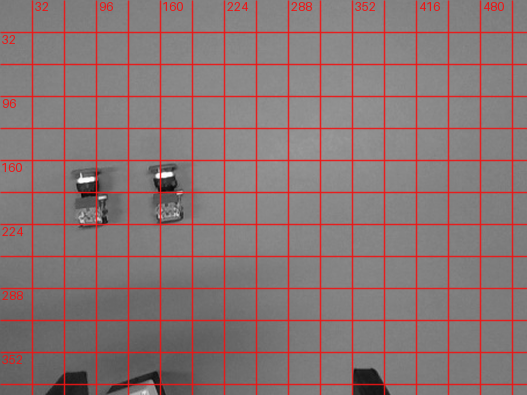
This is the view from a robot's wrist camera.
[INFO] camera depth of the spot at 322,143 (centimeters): 63.1
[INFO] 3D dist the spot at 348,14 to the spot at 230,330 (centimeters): 47.0
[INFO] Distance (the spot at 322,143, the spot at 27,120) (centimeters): 41.3
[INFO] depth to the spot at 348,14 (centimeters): 63.1
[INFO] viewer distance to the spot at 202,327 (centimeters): 62.8
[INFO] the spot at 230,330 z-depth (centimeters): 62.9
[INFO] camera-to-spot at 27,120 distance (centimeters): 62.0
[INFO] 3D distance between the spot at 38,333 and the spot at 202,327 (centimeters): 23.6
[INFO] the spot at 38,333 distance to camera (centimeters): 62.1
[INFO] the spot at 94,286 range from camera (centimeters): 62.3
